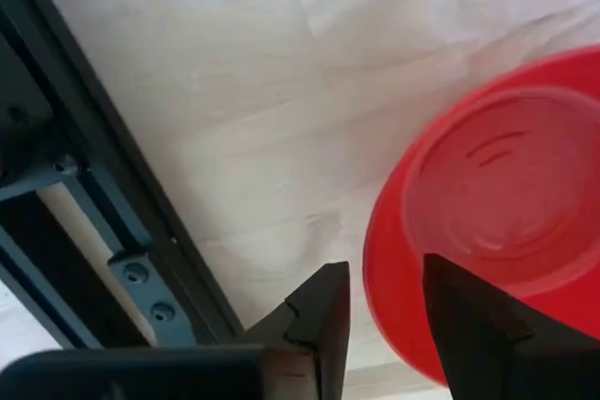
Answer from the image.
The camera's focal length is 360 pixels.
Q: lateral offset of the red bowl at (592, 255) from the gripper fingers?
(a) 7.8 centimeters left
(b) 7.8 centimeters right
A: (b) 7.8 centimeters right
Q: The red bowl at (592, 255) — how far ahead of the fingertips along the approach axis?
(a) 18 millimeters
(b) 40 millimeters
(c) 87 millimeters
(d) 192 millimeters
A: (a) 18 millimeters
